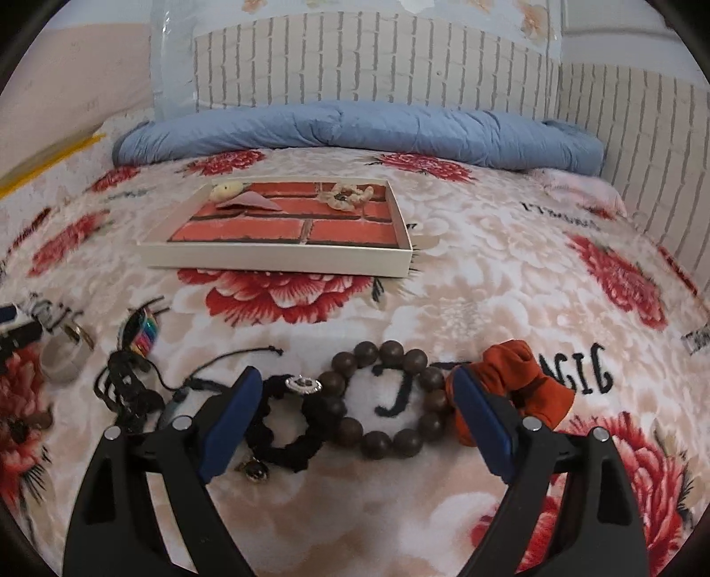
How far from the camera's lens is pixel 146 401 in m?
0.126

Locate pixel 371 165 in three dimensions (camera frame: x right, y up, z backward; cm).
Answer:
(3.7, 30.8, -62.1)

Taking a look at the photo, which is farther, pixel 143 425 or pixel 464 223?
pixel 464 223

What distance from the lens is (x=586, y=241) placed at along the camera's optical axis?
1.374ft

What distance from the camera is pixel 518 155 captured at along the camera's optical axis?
0.696 metres

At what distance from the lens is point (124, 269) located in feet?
0.893

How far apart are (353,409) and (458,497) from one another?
0.305 ft

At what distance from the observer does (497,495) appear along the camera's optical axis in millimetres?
116

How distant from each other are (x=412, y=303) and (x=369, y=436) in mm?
146

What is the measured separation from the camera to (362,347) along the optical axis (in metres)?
0.203

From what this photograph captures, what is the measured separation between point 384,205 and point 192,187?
1.423 feet

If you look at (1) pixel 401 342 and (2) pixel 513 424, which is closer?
(2) pixel 513 424

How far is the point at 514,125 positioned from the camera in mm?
688

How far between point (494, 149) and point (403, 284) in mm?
730

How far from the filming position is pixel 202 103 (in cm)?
97.6

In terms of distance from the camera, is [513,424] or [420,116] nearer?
[513,424]

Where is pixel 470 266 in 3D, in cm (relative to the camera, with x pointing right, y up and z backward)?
(13.7, 2.9, -30.7)
